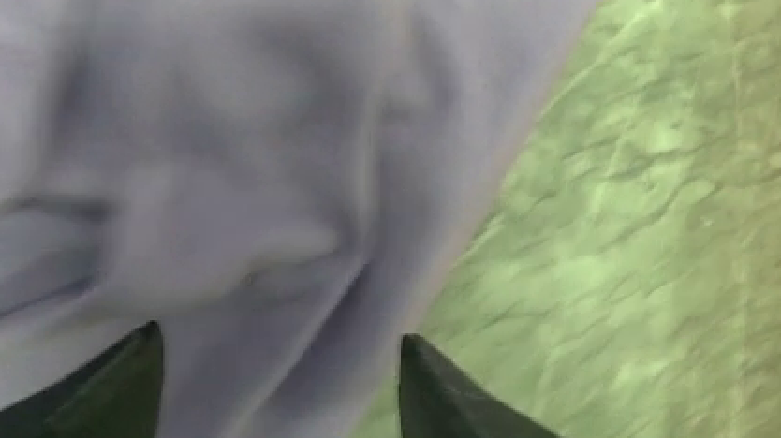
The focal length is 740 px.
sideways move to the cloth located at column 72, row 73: 0.04 meters left
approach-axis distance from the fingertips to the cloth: 0.04 meters
